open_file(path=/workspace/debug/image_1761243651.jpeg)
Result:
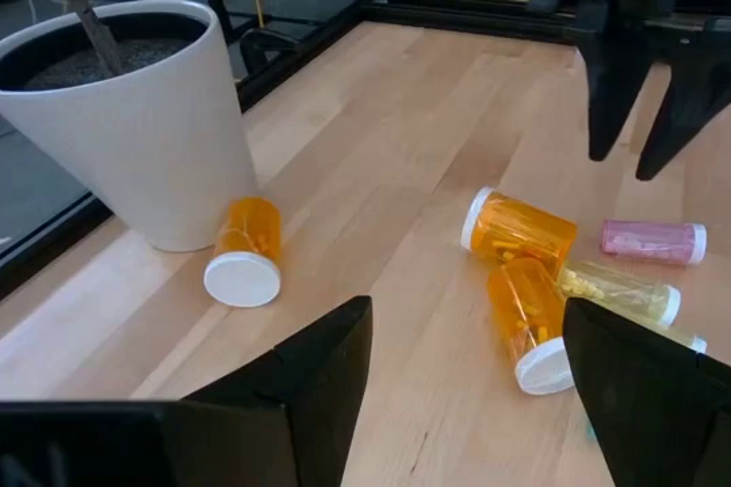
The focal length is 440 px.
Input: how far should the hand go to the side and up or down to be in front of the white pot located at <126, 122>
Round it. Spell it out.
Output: eighteen centimetres to the left / four centimetres up
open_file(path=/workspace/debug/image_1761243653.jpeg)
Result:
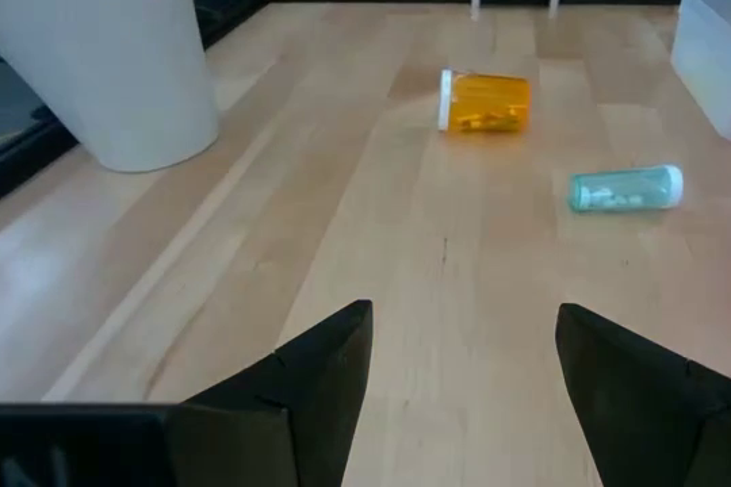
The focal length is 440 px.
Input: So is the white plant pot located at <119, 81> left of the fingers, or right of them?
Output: left
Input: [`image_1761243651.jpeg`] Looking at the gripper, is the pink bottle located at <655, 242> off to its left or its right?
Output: right
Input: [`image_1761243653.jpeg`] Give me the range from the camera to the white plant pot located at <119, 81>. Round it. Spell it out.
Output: twenty-eight centimetres
